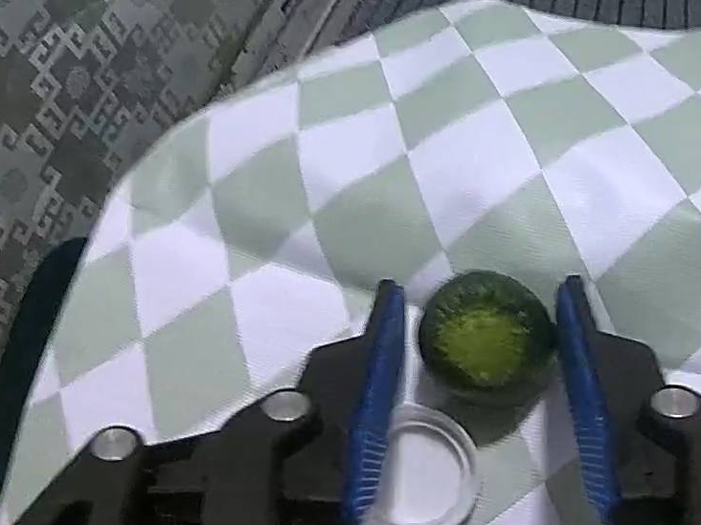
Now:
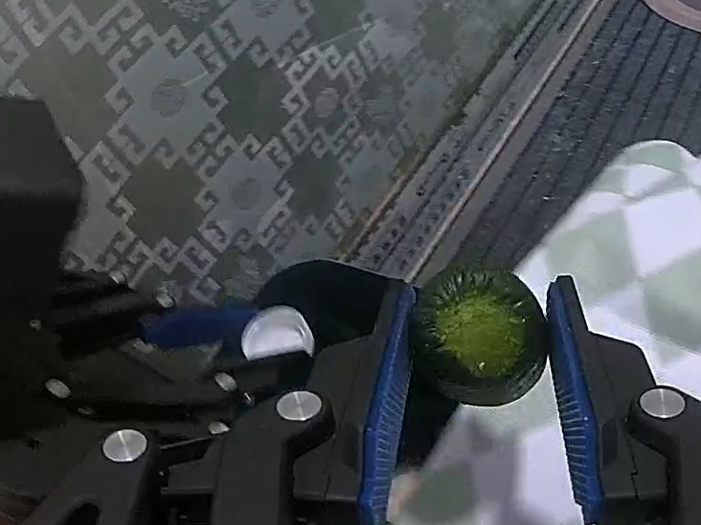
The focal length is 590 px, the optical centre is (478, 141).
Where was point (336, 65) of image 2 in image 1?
[81, 42]
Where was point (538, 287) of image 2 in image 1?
[119, 209]
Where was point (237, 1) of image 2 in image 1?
out of view
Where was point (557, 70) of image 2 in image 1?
[333, 16]
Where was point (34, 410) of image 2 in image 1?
moved
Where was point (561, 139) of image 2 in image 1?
hidden
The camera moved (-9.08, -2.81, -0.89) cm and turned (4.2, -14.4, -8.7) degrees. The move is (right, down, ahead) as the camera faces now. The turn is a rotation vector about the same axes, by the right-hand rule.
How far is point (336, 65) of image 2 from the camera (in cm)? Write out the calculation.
Match in image 1: (81, 42)
Lens distortion: too large to triangulate
Estimated depth ≈ 52.1 cm
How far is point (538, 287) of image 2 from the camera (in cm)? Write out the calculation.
Match in image 1: (119, 209)
Lens distortion: too large to triangulate
Estimated depth ≈ 18.7 cm
